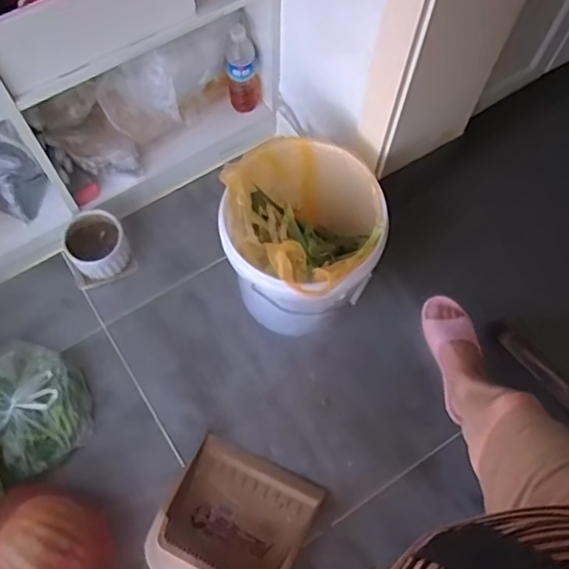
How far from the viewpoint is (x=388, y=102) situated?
95.8 centimetres

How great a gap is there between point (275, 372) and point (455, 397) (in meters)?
0.365

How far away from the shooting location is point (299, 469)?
113.7cm

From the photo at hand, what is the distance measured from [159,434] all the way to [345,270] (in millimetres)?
514

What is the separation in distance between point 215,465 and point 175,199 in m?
0.600

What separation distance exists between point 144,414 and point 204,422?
12.0 cm

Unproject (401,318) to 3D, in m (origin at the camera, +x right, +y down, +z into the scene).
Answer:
(0.245, 0.071, 1.234)

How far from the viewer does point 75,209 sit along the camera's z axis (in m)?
1.213

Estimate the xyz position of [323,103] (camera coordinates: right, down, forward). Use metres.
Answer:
(0.078, -0.361, 1.173)

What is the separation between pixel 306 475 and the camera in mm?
1134

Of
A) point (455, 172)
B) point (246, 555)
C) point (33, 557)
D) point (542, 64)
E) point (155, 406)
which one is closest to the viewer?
point (33, 557)

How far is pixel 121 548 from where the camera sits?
104.8 centimetres

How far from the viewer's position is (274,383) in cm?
120.0

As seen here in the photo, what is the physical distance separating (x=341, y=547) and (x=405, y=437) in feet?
0.812

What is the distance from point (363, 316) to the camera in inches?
48.67

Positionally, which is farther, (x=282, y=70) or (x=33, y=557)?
(x=282, y=70)

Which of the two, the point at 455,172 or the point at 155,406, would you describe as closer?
the point at 155,406

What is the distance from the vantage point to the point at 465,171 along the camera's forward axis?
155.5 cm

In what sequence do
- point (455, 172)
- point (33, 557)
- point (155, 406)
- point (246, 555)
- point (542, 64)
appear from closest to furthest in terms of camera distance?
point (33, 557)
point (246, 555)
point (155, 406)
point (542, 64)
point (455, 172)

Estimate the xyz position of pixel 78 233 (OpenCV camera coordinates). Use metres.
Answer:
(-0.430, -0.107, 1.228)

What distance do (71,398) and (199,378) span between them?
24.7cm

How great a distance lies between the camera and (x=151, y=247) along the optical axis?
1.265 metres

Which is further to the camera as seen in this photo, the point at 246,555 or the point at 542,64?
the point at 542,64
